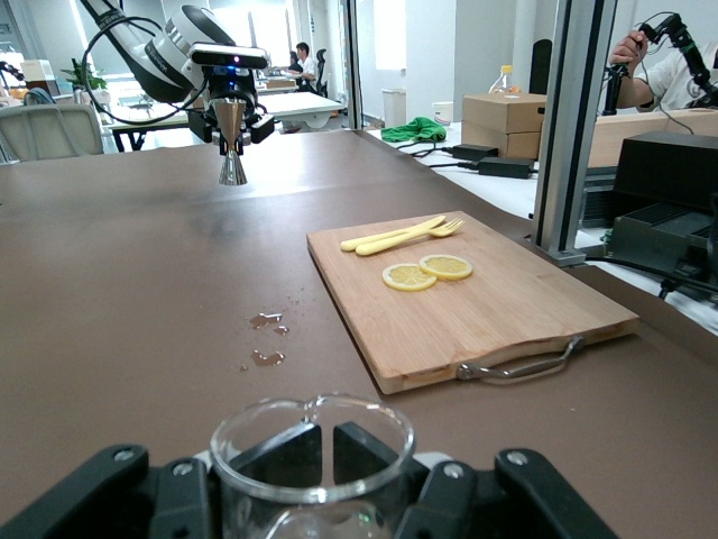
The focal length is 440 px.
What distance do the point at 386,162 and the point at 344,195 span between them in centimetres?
28.5

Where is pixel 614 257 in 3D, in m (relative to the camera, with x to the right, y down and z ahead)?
(0.299, -0.016, 0.511)

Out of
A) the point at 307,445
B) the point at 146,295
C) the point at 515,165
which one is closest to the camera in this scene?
the point at 307,445

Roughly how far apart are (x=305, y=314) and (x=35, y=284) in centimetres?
37.1

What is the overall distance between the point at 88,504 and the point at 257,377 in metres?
0.272

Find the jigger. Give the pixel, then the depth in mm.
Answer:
(233, 144), 671 mm

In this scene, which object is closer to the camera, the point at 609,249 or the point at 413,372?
the point at 413,372

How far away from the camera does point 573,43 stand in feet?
1.410

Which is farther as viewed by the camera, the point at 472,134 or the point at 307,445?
the point at 472,134

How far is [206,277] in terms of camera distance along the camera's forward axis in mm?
531

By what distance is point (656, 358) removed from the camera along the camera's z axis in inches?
13.74

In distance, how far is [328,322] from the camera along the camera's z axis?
1.394 feet

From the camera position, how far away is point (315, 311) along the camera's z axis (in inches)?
17.57

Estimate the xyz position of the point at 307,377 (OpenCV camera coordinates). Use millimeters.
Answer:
(-44, 86, 353)

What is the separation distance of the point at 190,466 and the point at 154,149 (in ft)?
5.107

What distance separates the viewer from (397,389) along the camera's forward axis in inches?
12.80

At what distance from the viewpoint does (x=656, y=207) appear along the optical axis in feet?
1.694

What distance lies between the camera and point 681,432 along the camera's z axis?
28.1cm
